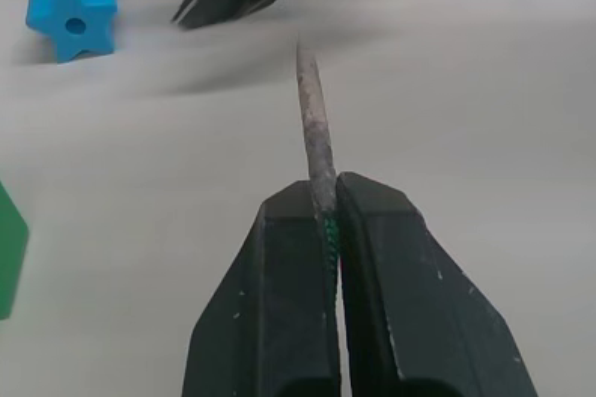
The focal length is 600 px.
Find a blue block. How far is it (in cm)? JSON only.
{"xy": [71, 9], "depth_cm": 21.5}
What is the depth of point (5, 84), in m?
0.221
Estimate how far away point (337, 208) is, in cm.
9.0
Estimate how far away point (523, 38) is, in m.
0.221
